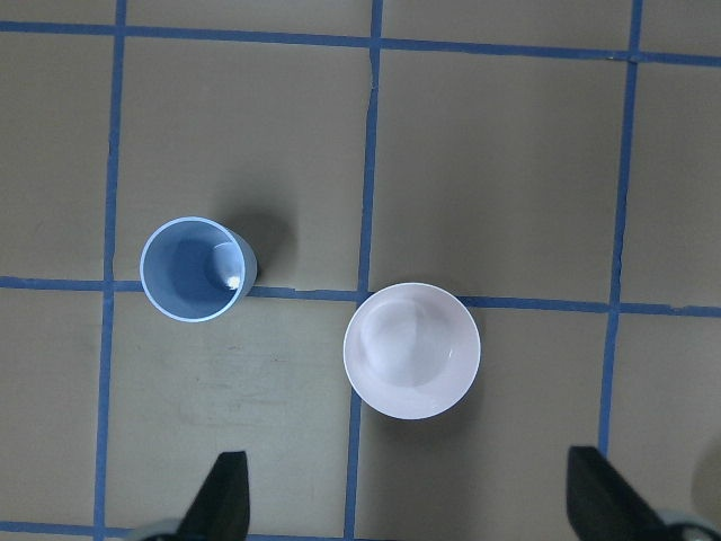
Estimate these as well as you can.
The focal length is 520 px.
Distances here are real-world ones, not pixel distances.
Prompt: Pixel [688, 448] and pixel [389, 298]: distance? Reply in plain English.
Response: Close to 325 mm.

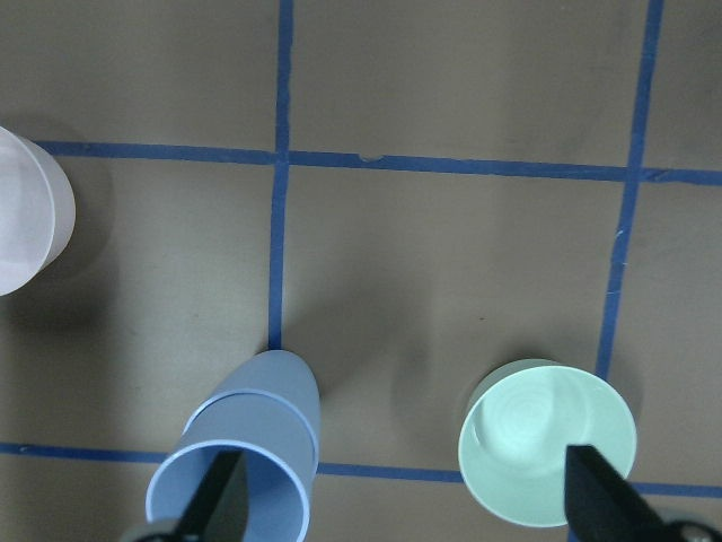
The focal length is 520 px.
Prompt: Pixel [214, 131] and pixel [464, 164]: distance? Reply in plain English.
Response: Close to 175 mm.

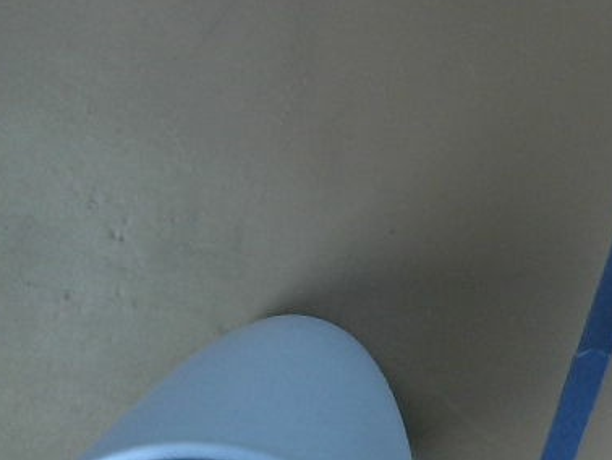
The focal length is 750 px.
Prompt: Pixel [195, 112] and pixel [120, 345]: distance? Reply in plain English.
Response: Close to 75 mm.

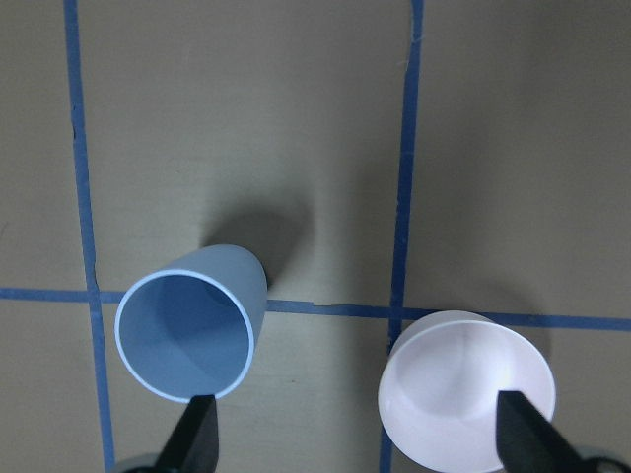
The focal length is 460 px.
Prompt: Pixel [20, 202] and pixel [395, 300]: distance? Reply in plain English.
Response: Close to 298 mm.

